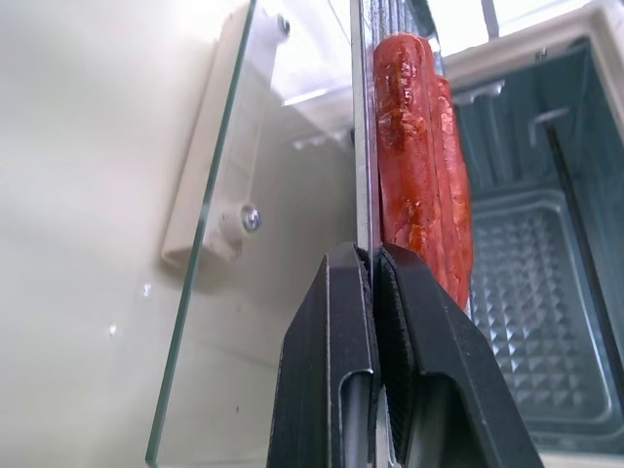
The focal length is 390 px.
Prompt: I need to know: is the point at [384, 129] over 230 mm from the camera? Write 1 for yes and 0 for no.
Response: 0

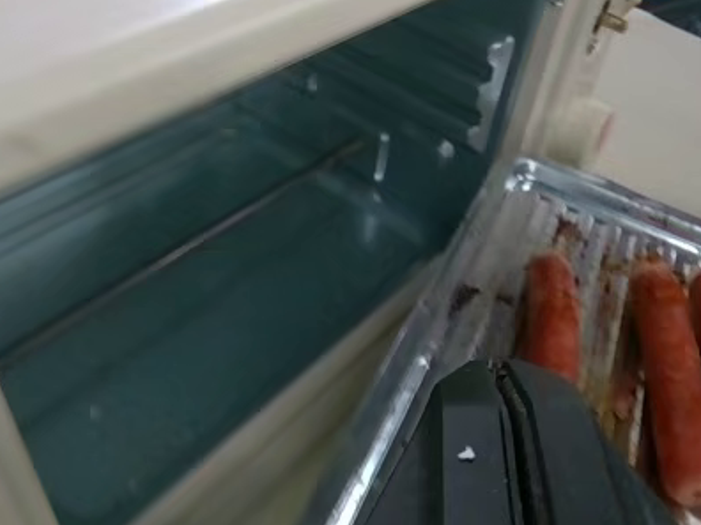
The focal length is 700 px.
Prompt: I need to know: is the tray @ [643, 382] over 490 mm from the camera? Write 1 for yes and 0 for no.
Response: 0

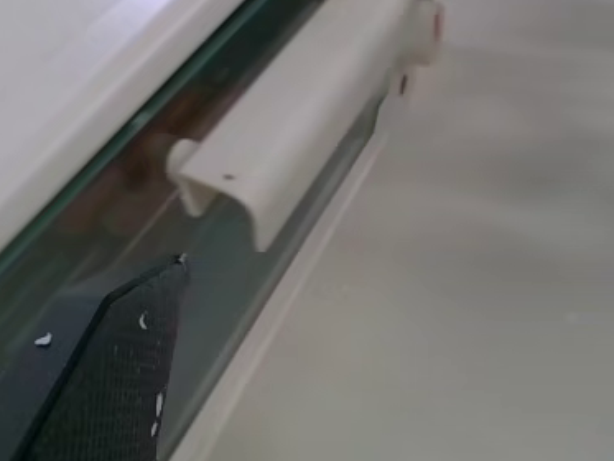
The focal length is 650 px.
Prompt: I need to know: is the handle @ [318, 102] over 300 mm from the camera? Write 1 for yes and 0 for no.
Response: 0

